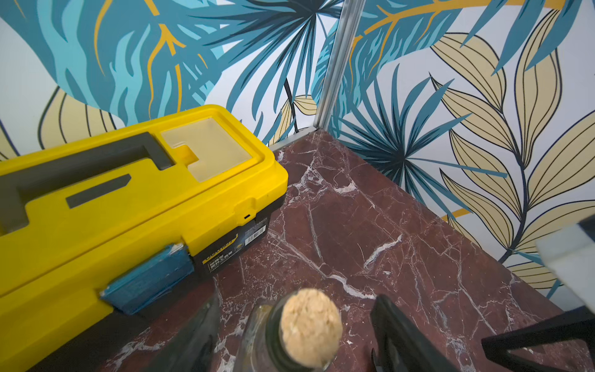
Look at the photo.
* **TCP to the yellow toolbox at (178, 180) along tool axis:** 13.4 centimetres
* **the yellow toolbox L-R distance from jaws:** left: 12.3 centimetres
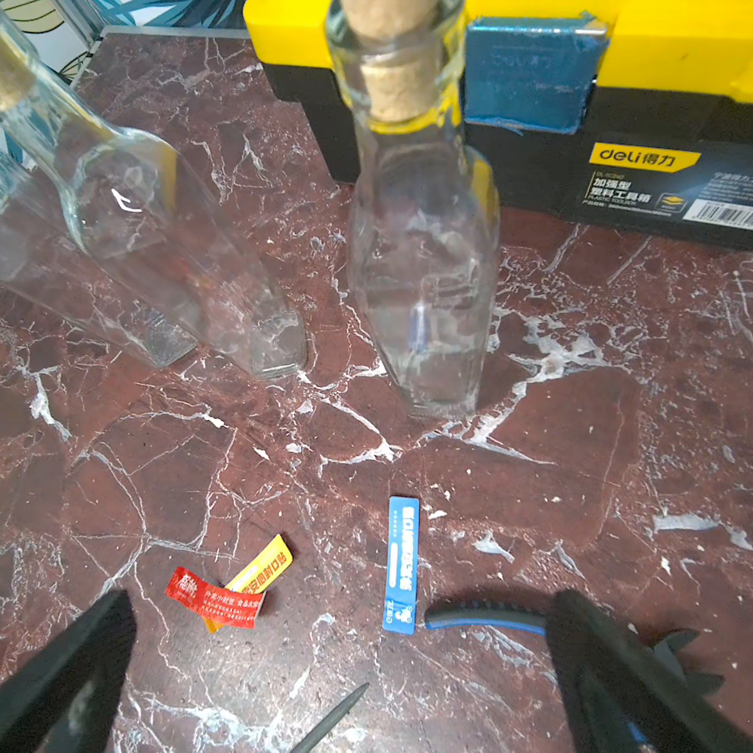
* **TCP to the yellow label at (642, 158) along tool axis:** 22.1 centimetres
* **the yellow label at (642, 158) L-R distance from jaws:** right: 18.3 centimetres
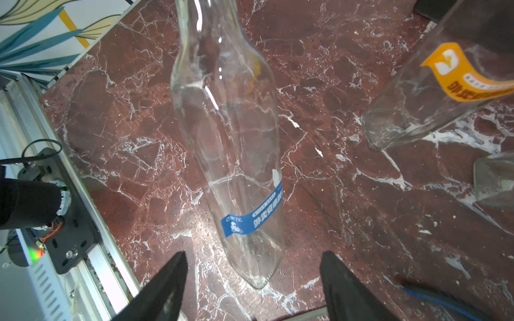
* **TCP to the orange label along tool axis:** 6.0 centimetres
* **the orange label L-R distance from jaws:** right: 13.0 centimetres
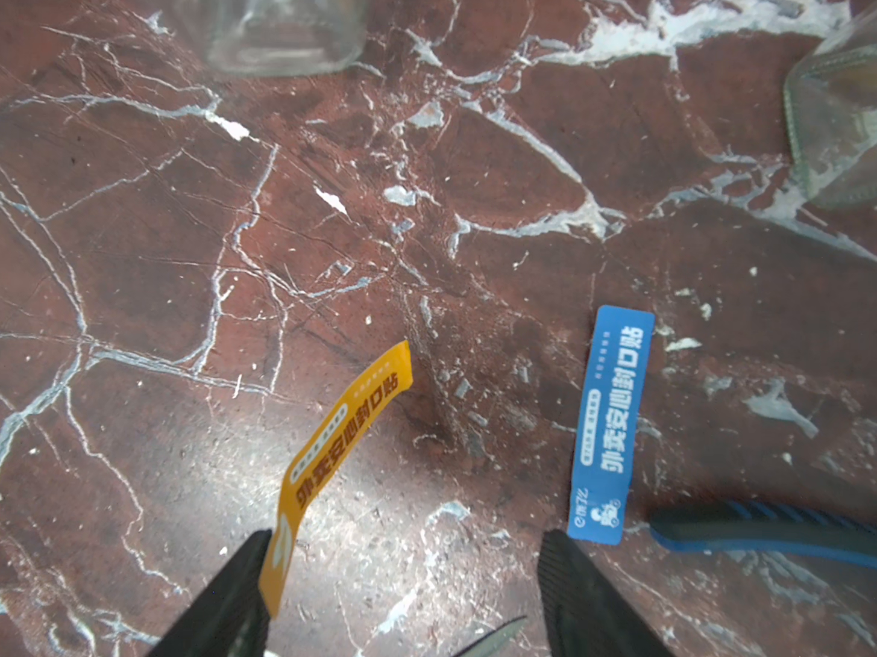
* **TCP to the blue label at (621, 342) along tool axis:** 6.9 centimetres
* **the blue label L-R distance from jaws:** right: 7.9 centimetres
